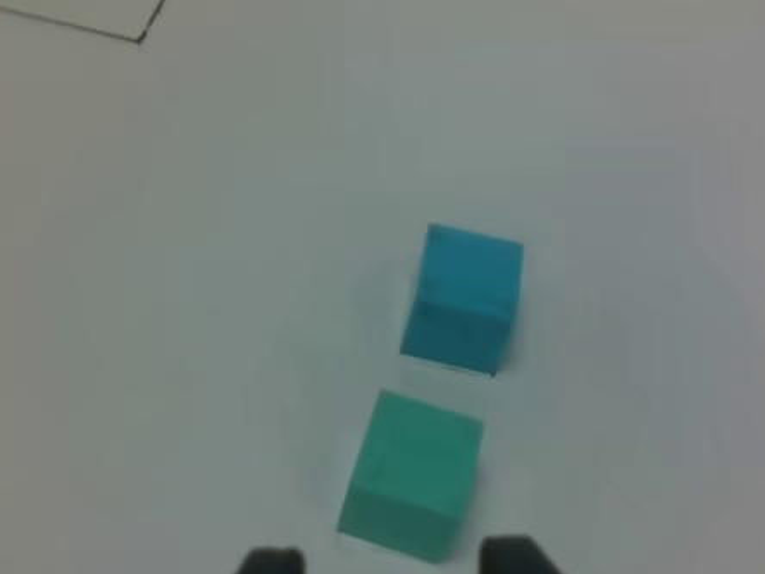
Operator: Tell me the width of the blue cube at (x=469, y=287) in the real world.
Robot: 0.039 metres
